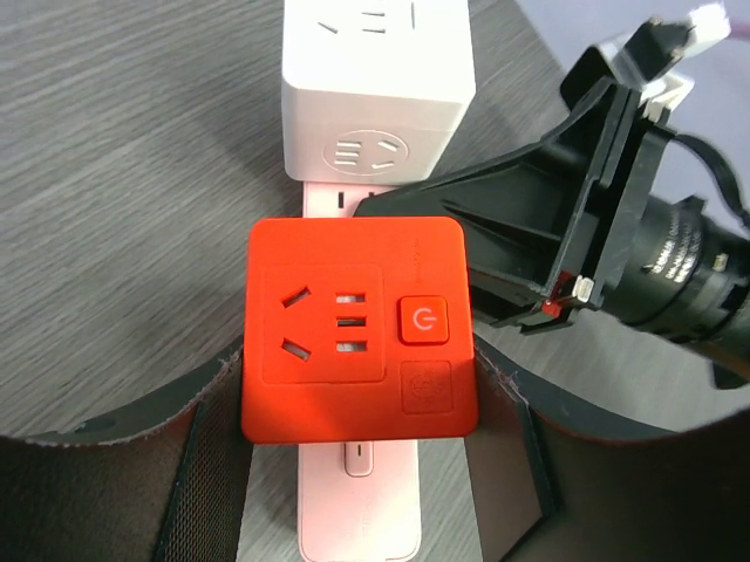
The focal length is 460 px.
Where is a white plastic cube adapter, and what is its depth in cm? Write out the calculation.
Location: (379, 84)
Edges: (283, 92), (475, 92)
Apparent span = 475 - 283 = 192 px
Actual span ≈ 6.0 cm
Distance from the camera = focal length * actual span / apparent span = 460 * 6.0 / 192 = 14.4 cm
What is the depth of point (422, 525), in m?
0.206
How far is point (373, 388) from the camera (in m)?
0.116
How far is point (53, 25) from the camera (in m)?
0.181
